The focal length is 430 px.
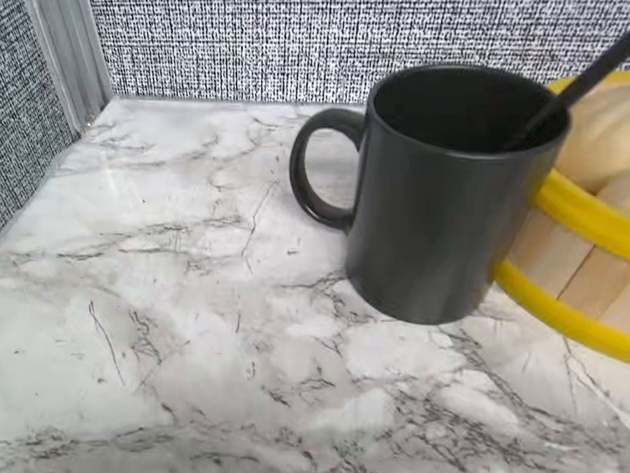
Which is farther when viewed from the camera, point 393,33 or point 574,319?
point 393,33

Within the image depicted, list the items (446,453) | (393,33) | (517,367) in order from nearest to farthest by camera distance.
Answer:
(446,453) < (517,367) < (393,33)

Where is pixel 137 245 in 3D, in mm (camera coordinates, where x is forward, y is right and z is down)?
(263, -117, 5)

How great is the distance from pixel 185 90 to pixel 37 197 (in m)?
0.196

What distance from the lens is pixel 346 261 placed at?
0.252 metres

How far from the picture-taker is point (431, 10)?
16.37 inches

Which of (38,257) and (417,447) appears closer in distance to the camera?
(417,447)

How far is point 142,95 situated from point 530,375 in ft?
1.375

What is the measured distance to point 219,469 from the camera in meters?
0.172

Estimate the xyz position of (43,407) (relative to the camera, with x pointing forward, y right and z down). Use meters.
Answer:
(0.180, -0.131, 0.077)

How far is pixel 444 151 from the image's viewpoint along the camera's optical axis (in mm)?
179

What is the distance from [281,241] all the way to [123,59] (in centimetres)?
29.9

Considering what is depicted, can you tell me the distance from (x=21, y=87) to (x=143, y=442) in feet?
1.067

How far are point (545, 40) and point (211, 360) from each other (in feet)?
1.275

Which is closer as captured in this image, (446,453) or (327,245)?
(446,453)

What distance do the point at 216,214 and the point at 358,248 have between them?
0.350 ft

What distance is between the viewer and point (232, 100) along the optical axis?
450 millimetres

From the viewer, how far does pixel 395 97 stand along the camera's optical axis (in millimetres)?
232

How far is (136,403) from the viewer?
18.7 centimetres

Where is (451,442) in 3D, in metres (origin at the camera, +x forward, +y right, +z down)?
(0.193, 0.057, 0.084)

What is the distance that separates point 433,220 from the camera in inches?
7.82

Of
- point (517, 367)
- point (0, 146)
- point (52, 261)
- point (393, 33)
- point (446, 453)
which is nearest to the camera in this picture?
point (446, 453)

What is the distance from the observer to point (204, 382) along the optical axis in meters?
0.199
